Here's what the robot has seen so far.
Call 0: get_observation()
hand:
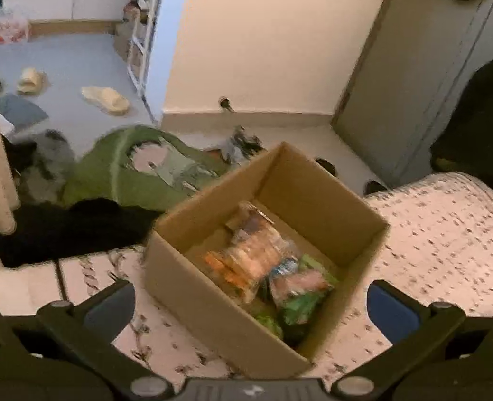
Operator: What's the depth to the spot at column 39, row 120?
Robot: about 114.9cm
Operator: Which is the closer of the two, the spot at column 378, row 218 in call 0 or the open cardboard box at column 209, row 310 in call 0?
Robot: the open cardboard box at column 209, row 310 in call 0
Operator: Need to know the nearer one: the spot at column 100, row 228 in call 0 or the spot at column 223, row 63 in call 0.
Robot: the spot at column 100, row 228 in call 0
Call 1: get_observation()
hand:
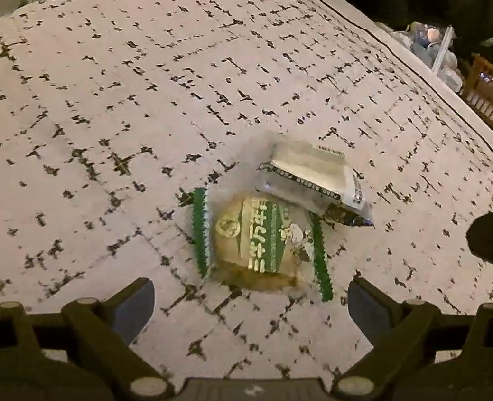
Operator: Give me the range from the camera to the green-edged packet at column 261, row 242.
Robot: about 18.2cm
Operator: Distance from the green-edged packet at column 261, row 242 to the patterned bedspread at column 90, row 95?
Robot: about 15.4cm
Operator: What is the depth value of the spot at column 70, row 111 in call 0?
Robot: about 124.8cm
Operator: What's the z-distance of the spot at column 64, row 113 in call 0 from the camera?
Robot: about 122.4cm
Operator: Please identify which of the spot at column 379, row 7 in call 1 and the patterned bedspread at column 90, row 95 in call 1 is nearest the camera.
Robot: the patterned bedspread at column 90, row 95 in call 1
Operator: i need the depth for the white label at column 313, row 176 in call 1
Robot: about 19.9cm
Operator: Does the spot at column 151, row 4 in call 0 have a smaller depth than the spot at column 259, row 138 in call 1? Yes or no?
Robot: no
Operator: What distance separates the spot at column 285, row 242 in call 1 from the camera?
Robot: about 18.6cm
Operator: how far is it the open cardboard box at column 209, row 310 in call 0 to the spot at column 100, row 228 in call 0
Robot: about 62.9cm
